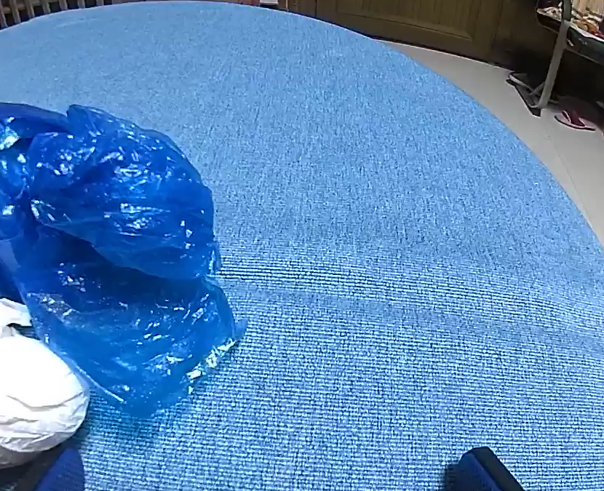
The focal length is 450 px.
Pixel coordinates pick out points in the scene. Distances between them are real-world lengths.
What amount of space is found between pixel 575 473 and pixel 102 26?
19.00 inches

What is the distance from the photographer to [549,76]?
1561mm

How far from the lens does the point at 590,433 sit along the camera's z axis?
110mm

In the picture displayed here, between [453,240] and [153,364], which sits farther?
[453,240]

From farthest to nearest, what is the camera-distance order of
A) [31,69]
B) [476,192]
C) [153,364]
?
[31,69], [476,192], [153,364]

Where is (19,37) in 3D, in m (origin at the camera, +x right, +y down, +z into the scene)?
(-0.304, -0.250, 0.392)

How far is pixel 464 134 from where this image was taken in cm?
23.3

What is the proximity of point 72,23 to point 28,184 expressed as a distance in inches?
16.49

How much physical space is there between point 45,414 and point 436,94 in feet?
0.89

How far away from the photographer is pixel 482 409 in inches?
4.57

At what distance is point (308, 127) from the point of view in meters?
0.22

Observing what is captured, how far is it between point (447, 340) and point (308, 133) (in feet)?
0.41

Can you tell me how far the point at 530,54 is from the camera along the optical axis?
2.03 m

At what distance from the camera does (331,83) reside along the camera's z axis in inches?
10.44

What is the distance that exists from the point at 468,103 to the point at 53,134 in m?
0.24

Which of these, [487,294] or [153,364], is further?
[487,294]

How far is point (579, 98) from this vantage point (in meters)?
1.97

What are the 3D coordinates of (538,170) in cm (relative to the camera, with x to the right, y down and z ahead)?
(12.6, -4.4, 21.6)

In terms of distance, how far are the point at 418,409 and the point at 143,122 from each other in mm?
193

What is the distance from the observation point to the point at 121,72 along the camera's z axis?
0.910 ft

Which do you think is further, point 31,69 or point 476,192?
point 31,69

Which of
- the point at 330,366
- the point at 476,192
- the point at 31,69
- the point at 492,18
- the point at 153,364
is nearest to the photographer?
the point at 153,364

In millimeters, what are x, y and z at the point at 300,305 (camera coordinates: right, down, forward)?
(0, 19, 139)
